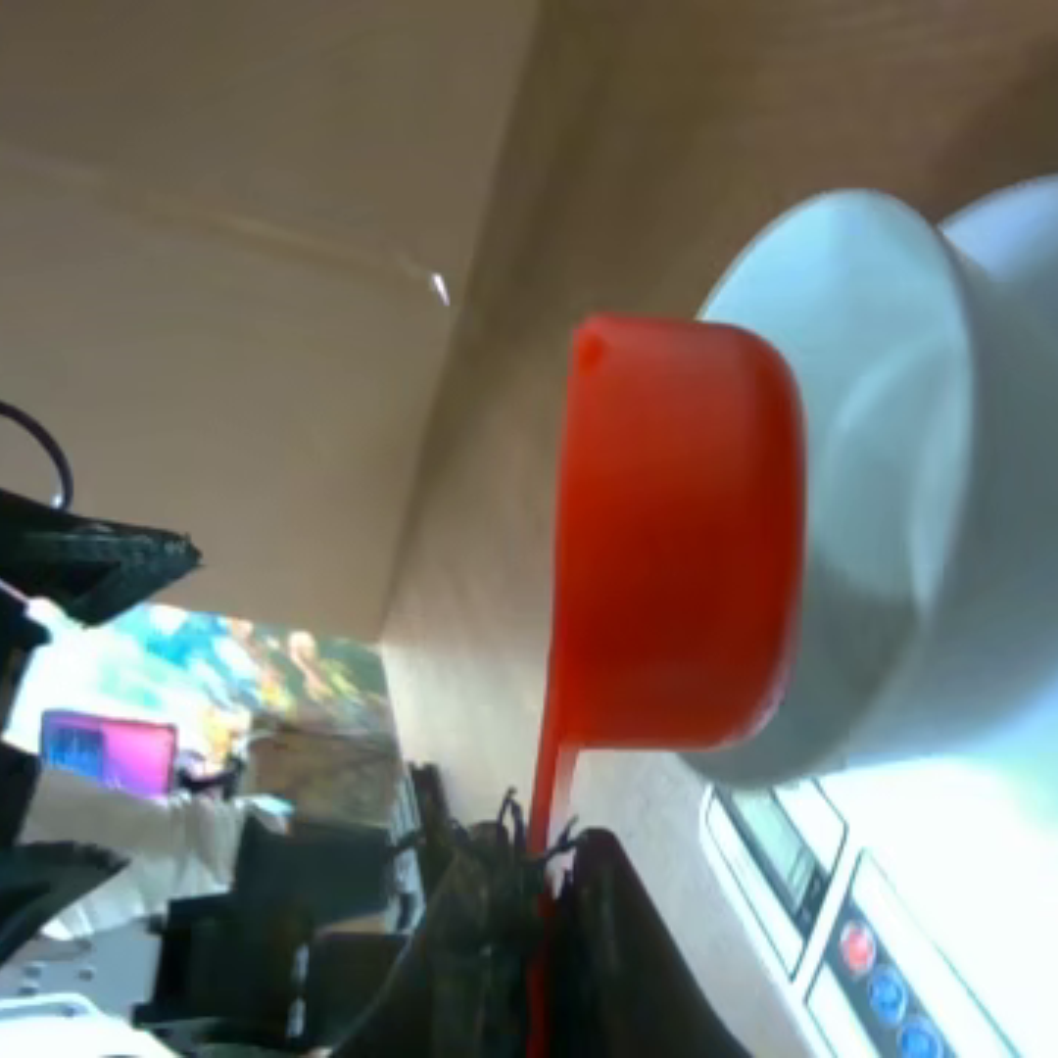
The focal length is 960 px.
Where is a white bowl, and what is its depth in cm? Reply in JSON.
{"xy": [962, 451], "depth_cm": 13.9}
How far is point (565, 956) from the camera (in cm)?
7.3
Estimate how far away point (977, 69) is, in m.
0.288
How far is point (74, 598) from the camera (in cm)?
31.9
